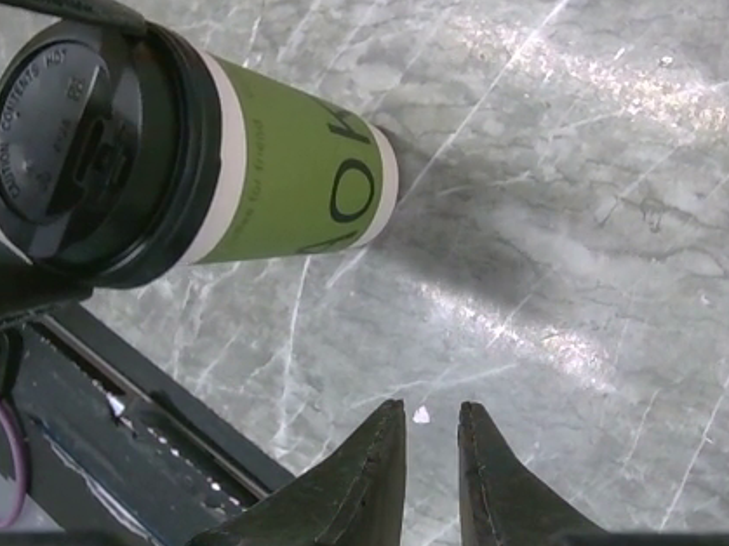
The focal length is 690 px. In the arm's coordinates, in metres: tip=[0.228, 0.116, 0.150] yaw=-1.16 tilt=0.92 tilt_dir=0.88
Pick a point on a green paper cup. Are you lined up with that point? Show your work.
Green paper cup: pixel (148, 155)
Going straight down, the gripper lands at: (631, 351)
Offset right in the picture ≈ -0.100 m
Offset up in the picture ≈ 0.064 m
Picture right, in the arm's axes = (cos(yaw), sin(yaw)) = (cos(-1.16), sin(-1.16)) = (0.399, -0.917)
Picture up, in the arm's axes = (-sin(yaw), cos(yaw)) = (0.917, 0.399)
Move = offset right * picture right + offset up * picture up = -0.100 * (0.399, -0.917) + 0.064 * (0.917, 0.399) = (0.019, 0.117) m
Target = tip + move = (0.228, 0.116) + (0.019, 0.117) = (0.247, 0.233) m
Distance to move = sqrt(0.019^2 + 0.117^2) = 0.119 m
Lined up (within 0.02 m)? 0.119 >= 0.02, so no
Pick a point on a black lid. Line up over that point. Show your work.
Black lid: pixel (101, 134)
Going straight down, the gripper lands at: (631, 351)
Offset right in the picture ≈ -0.121 m
Offset up in the picture ≈ 0.072 m
Picture right, in the arm's axes = (cos(yaw), sin(yaw)) = (cos(-1.16), sin(-1.16)) = (0.399, -0.917)
Picture up, in the arm's axes = (-sin(yaw), cos(yaw)) = (0.917, 0.399)
Move = offset right * picture right + offset up * picture up = -0.121 * (0.399, -0.917) + 0.072 * (0.917, 0.399) = (0.018, 0.140) m
Target = tip + move = (0.228, 0.116) + (0.018, 0.140) = (0.246, 0.256) m
Distance to move = sqrt(0.018^2 + 0.140^2) = 0.141 m
Lined up before the move (within 0.02 m)? 0.141 >= 0.02, so no
